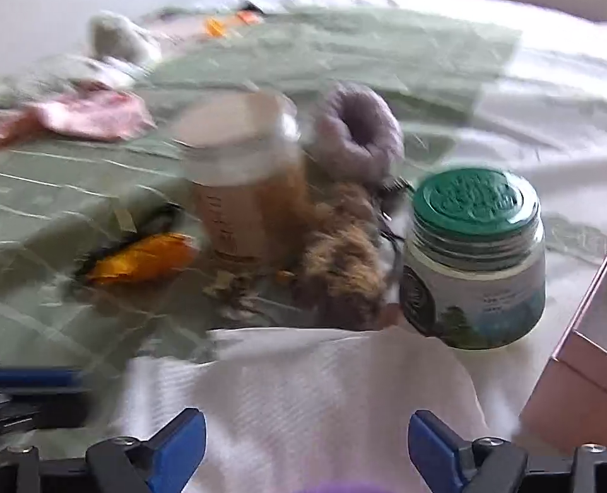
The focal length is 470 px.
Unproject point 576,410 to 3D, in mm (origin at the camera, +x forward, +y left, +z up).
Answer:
(157, -110, -63)

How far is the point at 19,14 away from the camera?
3.426 feet

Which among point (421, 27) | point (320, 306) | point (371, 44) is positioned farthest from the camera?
point (421, 27)

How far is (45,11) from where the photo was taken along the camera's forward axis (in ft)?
3.630

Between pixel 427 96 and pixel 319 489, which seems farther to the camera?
pixel 427 96

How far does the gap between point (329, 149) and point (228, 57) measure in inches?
18.02

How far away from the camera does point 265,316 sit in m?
0.267

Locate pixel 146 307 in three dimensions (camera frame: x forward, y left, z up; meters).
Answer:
(0.281, 0.098, -0.036)

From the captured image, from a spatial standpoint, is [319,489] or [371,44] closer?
[319,489]

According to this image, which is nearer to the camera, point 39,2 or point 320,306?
point 320,306

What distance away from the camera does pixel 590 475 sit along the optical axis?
0.221 ft

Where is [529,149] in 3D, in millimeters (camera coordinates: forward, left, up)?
(399, -210, 96)

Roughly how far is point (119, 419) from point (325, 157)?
0.223m

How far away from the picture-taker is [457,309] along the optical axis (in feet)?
0.690

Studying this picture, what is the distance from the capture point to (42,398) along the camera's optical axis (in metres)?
0.167

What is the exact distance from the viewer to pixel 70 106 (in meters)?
0.583

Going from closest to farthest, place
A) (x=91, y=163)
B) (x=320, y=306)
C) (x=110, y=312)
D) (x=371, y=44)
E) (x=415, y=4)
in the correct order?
(x=320, y=306)
(x=110, y=312)
(x=91, y=163)
(x=371, y=44)
(x=415, y=4)

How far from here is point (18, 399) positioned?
159 millimetres

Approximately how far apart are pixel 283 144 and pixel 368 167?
0.081 m

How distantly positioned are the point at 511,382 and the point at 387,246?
11.9 centimetres

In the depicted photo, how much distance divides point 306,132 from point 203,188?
0.670 ft

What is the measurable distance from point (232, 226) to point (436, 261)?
123 mm

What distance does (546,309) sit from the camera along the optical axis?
25.0 centimetres
